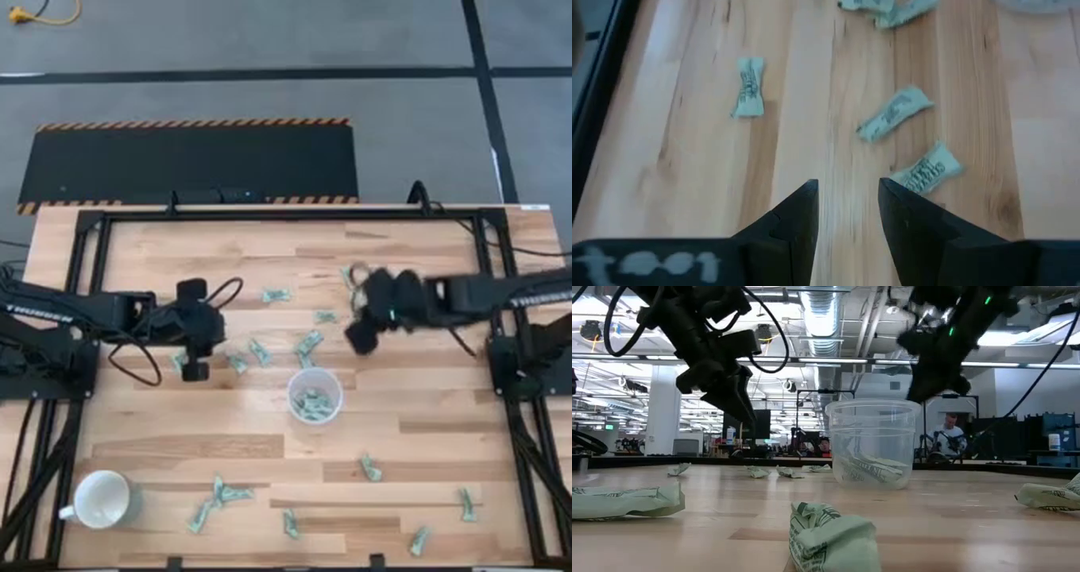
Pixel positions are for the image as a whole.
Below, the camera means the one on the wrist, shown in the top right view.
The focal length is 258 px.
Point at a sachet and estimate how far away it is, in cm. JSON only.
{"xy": [924, 168], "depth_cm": 17.2}
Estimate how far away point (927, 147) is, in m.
0.185
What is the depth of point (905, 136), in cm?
19.1
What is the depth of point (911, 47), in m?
0.209
